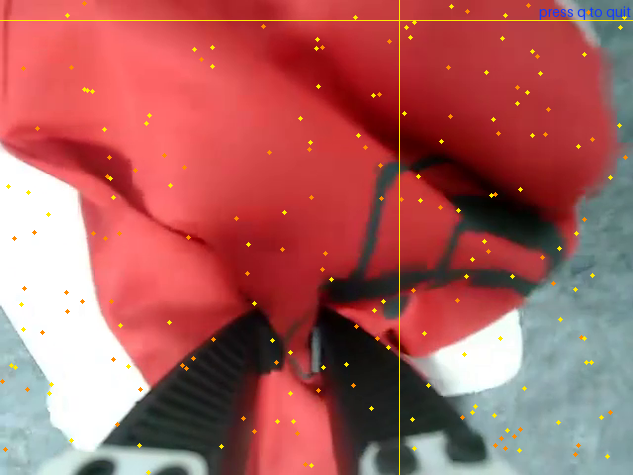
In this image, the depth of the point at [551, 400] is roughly 18.2 centimeters.
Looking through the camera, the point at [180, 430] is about 8.3 centimeters away.
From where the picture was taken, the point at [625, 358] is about 17.4 centimeters away.
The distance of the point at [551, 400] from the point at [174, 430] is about 16.0 centimeters.
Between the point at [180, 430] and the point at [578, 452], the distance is 18.0 centimeters.
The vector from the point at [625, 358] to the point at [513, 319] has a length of 5.5 centimeters.
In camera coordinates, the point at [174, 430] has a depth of 8.3 centimeters.
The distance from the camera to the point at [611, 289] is 16.6 centimeters.
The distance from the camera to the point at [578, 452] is 18.8 centimeters.
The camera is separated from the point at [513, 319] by 16.1 centimeters.
